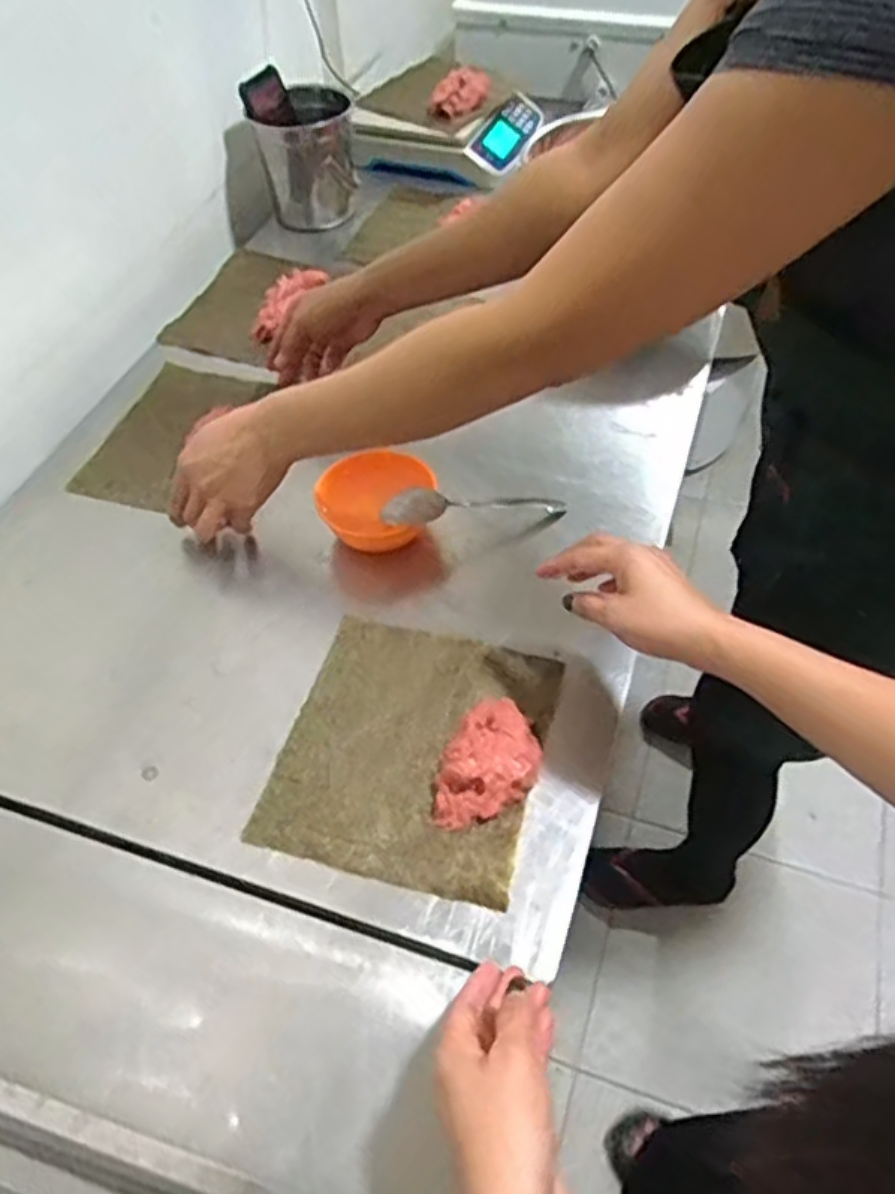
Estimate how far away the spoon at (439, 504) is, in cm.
74.3
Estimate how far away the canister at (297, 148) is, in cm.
108.2
